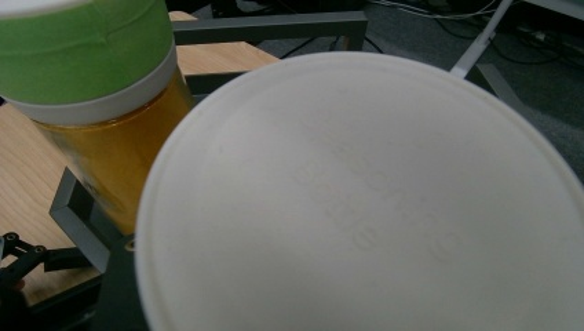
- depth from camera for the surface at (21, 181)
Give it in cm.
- 37cm.
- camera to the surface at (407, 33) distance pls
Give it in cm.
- 215cm.
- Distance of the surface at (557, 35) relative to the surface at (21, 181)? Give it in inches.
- 115in.
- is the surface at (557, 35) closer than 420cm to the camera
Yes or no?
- Yes.
